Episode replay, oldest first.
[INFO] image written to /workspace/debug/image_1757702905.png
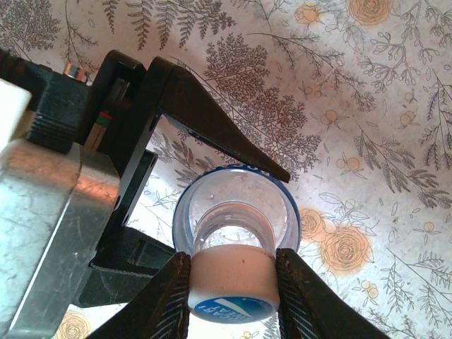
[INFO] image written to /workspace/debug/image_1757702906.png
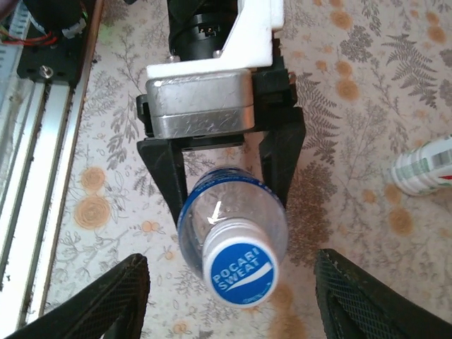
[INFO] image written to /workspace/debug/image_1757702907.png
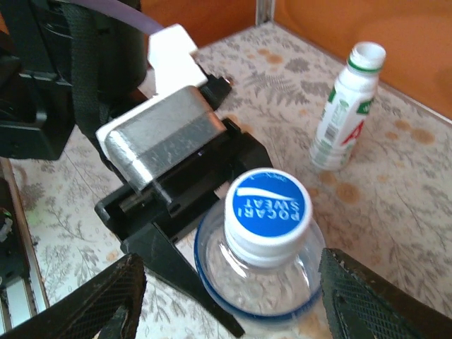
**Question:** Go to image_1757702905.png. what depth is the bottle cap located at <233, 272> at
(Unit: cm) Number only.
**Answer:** 8.5

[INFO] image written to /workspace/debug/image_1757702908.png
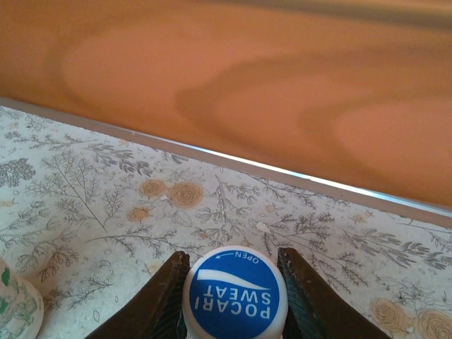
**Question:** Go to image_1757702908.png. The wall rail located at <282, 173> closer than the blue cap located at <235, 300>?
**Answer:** nope

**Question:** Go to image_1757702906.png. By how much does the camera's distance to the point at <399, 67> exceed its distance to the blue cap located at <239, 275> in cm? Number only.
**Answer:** 36.8

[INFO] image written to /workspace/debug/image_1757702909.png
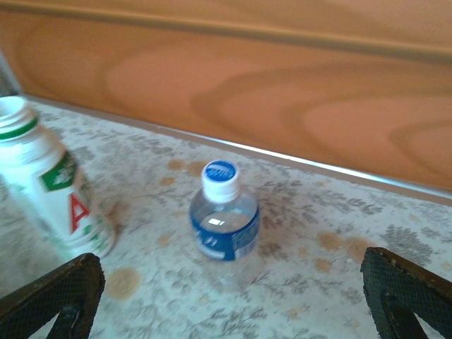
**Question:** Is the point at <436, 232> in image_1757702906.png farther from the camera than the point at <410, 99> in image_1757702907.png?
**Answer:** nope

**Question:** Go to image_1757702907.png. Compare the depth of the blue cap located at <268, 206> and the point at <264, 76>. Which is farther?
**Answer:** point at <264, 76>

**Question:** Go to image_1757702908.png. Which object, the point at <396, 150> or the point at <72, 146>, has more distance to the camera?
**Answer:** point at <72, 146>

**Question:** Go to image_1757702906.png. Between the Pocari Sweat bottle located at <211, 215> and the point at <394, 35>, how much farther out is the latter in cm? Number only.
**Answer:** 35.8

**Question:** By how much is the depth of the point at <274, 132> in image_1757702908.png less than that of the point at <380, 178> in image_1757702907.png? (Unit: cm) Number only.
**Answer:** 9.5

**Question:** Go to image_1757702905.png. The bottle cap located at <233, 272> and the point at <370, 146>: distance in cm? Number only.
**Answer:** 21.0

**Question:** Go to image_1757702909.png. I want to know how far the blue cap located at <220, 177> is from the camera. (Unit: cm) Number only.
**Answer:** 21.1

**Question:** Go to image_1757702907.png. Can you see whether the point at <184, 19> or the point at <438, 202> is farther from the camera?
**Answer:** point at <184, 19>

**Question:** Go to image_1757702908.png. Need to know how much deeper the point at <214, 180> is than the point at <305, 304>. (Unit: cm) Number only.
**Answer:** 27.1

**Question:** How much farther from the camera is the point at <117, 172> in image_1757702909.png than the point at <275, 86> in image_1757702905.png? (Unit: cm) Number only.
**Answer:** 20.0

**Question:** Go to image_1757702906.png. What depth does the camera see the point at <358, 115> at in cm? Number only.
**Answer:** 42.5

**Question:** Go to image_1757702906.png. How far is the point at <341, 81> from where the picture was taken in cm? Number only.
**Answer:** 44.2

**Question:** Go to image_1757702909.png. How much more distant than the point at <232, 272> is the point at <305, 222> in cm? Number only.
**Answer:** 5.0

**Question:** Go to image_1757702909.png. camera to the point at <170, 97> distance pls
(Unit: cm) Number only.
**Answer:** 51.8

